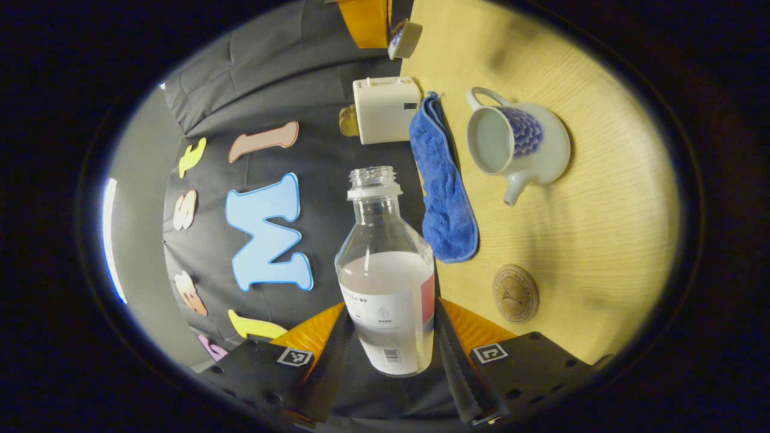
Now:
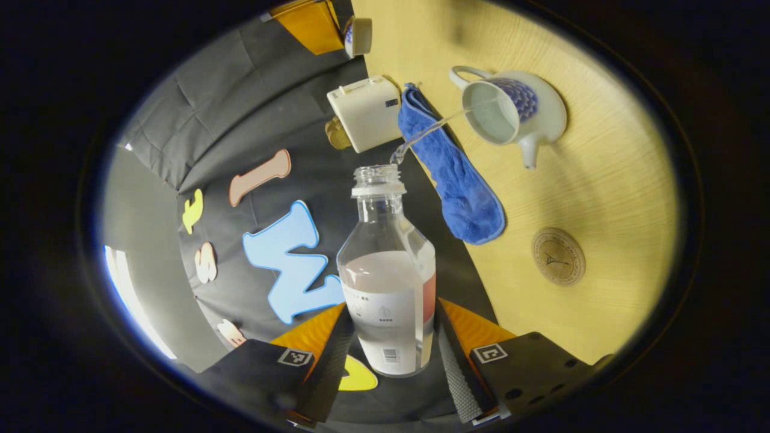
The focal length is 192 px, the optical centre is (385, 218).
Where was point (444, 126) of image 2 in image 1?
[449, 141]
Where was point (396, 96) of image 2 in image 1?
[416, 100]
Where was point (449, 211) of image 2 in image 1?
[429, 224]
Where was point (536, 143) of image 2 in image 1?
[524, 182]
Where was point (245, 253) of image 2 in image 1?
[225, 210]
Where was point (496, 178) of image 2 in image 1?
[481, 204]
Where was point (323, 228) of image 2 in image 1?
[306, 206]
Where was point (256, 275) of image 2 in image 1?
[228, 234]
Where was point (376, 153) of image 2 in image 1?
[379, 149]
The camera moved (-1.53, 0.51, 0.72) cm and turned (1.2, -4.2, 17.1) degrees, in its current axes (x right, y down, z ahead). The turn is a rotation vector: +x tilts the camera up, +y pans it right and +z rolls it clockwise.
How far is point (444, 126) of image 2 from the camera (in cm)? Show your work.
Same point in image 1: (449, 141)
Lens distortion: too large to triangulate
Estimated depth ~ 30.8 cm
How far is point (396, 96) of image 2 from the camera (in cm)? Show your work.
Same point in image 1: (416, 100)
Lens distortion: too large to triangulate
Estimated depth ~ 38.8 cm
